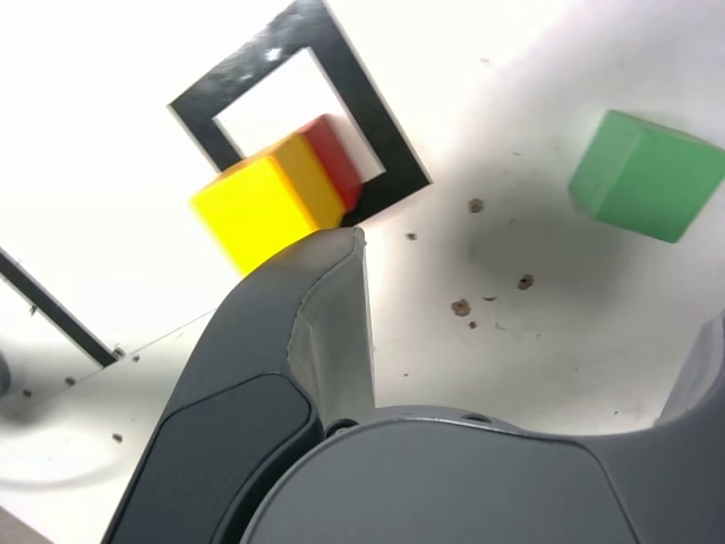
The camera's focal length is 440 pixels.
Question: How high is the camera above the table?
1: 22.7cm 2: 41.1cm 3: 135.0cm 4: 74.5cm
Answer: 1

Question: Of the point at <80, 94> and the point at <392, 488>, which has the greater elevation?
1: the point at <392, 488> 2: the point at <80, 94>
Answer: 1

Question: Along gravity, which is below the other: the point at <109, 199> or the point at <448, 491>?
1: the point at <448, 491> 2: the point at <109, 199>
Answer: 2

